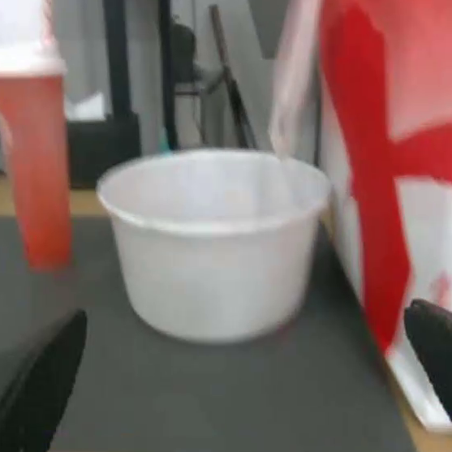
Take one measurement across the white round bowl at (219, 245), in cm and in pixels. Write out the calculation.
True size ≈ 18.2 cm
Endpoints: (116, 245), (314, 245)
Apparent size = 314 - 116 = 198 px
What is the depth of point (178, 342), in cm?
35.9
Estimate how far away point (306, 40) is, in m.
0.286
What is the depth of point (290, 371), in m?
0.330
